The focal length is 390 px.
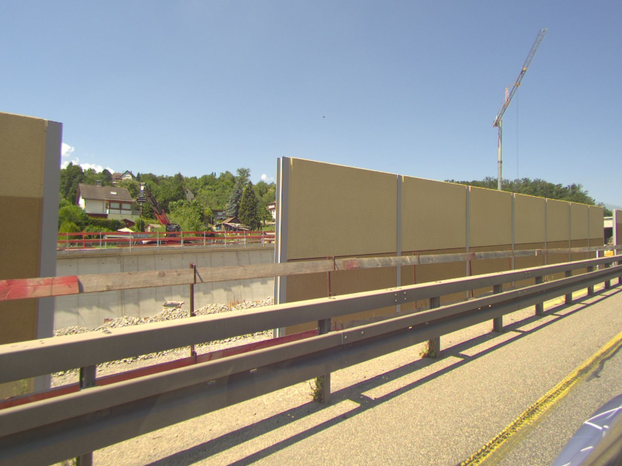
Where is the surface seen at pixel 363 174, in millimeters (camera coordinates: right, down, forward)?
(1558, -1673, 11727)

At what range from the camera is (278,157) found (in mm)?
9718

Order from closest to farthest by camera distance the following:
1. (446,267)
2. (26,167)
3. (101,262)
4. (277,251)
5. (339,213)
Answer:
1. (26,167)
2. (277,251)
3. (339,213)
4. (446,267)
5. (101,262)

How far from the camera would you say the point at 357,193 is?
1150 centimetres

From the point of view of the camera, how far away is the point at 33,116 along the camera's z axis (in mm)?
5897

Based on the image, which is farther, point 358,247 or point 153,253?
point 153,253

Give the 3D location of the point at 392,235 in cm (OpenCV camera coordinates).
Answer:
(258, 9, 1270)

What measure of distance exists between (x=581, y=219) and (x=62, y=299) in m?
35.0

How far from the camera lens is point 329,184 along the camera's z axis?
1069cm

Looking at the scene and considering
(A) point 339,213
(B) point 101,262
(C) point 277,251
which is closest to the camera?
(C) point 277,251

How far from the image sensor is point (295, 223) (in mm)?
9797

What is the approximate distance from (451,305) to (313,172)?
842cm

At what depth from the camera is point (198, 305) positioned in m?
30.4

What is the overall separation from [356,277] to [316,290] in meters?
1.65

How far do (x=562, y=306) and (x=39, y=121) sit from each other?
1036 centimetres

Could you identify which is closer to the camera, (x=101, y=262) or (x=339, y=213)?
(x=339, y=213)

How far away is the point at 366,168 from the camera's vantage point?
11.8m

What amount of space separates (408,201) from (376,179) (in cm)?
182

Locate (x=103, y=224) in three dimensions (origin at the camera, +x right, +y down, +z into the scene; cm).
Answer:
(-3609, -142, 6561)

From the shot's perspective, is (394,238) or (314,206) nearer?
(314,206)

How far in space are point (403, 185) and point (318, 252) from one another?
180 inches

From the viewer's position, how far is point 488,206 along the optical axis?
1782cm

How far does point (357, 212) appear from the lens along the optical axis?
1148 cm
